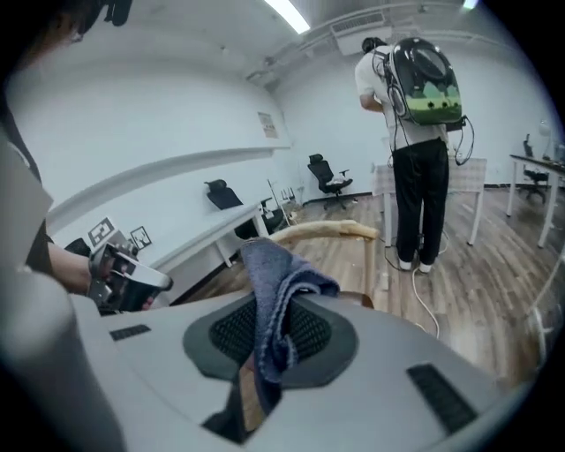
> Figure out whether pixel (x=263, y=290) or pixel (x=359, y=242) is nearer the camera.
pixel (x=263, y=290)
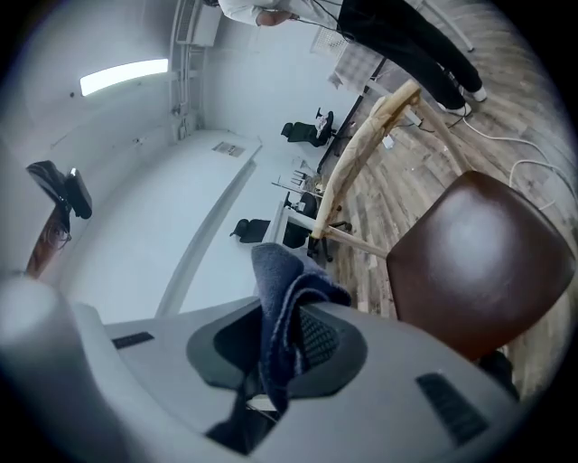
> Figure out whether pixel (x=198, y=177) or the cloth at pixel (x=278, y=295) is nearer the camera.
the cloth at pixel (x=278, y=295)
